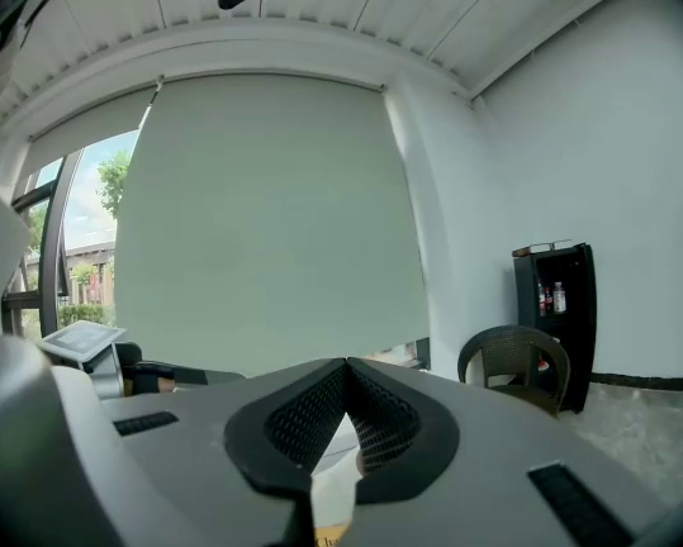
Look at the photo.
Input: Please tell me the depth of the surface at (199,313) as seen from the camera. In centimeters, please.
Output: 77.2 cm
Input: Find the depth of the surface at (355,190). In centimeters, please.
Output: 105.4 cm
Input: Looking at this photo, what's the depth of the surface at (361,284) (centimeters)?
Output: 100.9 cm
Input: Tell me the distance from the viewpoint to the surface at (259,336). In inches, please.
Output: 33.2 in
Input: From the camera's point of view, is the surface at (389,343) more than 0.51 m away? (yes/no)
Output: Yes
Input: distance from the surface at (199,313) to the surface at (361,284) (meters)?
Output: 0.815 m
